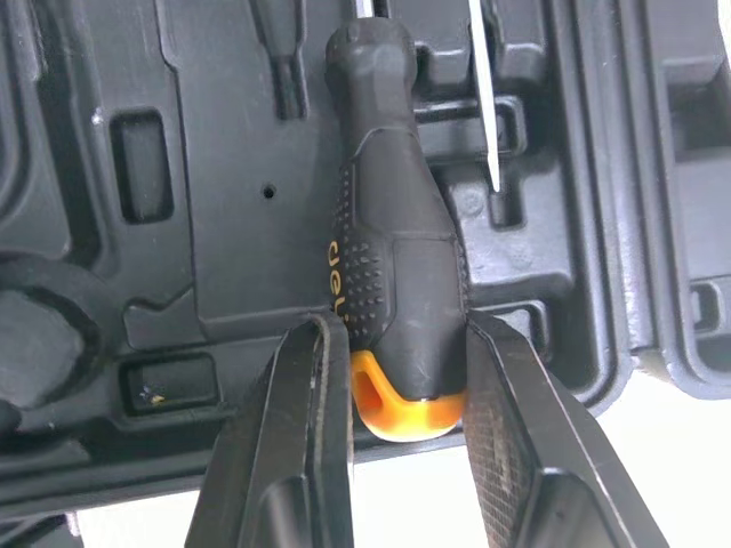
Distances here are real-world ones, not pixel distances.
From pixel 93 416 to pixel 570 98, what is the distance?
15.2cm

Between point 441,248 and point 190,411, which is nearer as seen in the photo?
point 441,248

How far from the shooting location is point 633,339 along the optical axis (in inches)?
4.50

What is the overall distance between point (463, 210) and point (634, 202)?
1.73 inches

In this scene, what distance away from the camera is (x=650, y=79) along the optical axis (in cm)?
11.2

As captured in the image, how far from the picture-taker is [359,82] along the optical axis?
9.9cm

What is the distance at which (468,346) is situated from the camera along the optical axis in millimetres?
86

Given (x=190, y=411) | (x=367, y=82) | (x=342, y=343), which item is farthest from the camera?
(x=190, y=411)

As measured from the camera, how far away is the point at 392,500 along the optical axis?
135 millimetres

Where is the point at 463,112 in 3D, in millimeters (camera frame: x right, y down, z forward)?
(27, -46, 124)

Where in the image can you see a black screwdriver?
(394, 227)

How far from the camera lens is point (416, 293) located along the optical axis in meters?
0.09

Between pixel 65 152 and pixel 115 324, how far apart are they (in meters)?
0.05

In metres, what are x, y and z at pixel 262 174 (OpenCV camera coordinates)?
(-0.026, -0.026, 0.114)

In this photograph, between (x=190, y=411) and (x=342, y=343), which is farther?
(x=190, y=411)

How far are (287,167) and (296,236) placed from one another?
18 millimetres

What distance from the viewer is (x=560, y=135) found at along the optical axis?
11.7 cm

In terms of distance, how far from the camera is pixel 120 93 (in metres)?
0.12
